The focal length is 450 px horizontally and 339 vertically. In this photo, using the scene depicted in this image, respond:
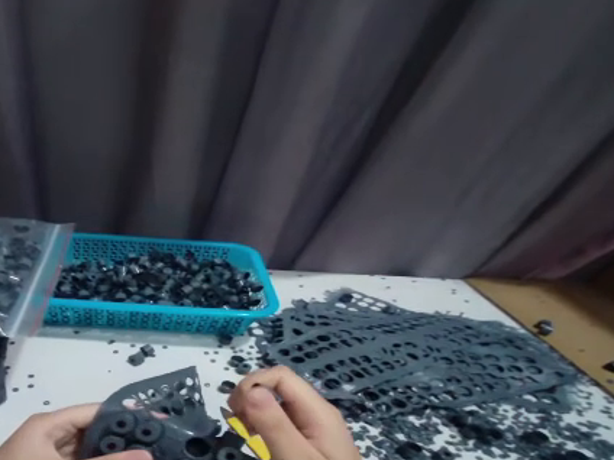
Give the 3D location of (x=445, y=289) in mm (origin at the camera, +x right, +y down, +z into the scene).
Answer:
(192, 121, 763)

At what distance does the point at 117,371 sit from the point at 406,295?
1.473 ft

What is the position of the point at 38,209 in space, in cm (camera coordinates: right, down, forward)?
(-33.7, -5.2, 55.6)

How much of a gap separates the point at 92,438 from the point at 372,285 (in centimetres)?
55.7

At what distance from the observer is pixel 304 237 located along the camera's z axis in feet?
2.27

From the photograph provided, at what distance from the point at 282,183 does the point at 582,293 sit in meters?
0.52

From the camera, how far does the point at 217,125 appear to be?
54.5 centimetres

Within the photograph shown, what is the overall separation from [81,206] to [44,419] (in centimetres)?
46.0

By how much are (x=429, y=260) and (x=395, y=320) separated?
0.20 metres

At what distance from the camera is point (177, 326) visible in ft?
1.53

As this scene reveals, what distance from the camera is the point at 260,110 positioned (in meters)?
0.55

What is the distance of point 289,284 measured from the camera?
67.6 cm

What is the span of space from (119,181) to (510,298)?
0.58 meters

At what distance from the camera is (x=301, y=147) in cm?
59.9

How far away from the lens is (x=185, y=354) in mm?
447

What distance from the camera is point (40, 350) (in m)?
0.39

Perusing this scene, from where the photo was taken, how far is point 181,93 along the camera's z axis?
52.6 centimetres

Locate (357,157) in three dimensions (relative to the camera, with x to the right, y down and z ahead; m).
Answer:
(0.050, -0.105, 0.642)
